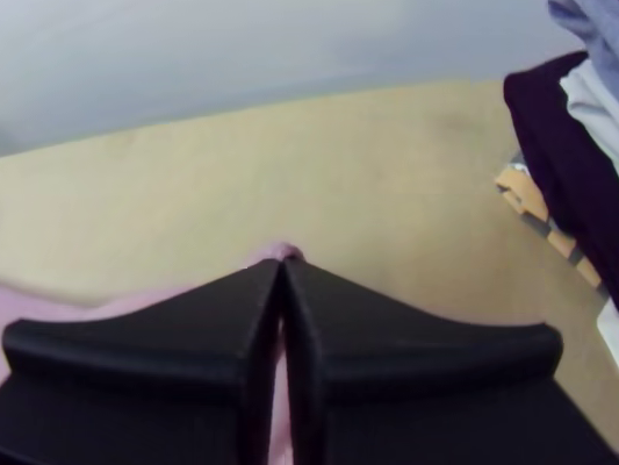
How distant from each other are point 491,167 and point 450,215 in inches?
1.60

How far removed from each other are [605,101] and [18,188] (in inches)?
21.73

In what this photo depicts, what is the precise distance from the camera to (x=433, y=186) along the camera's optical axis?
0.227 m

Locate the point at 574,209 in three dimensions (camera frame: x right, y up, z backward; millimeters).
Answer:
(120, 5, -152)

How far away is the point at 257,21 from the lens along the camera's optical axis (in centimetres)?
32.6

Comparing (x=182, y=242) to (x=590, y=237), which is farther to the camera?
(x=182, y=242)

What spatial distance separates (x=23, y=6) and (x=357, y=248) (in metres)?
0.439

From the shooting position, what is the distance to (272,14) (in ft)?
1.045

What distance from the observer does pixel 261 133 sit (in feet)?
0.966

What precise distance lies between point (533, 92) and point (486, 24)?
195mm

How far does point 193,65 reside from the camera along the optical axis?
38.2cm

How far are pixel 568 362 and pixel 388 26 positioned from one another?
0.297 m

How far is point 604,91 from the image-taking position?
0.122m

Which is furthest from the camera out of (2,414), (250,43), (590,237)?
(250,43)

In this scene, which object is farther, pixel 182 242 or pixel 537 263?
pixel 182 242

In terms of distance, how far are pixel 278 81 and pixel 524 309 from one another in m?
0.319

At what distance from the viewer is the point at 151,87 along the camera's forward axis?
416 mm

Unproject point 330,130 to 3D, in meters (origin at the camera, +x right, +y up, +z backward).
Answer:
(0.015, 0.071, -0.274)

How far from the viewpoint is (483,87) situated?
0.246m

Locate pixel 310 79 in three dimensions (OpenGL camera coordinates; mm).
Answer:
(2, 153, -381)

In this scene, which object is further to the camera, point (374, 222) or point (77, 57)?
point (77, 57)

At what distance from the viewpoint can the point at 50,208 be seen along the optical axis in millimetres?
348

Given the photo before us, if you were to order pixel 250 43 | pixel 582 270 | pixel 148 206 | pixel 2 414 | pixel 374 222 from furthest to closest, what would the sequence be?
pixel 250 43
pixel 148 206
pixel 374 222
pixel 582 270
pixel 2 414
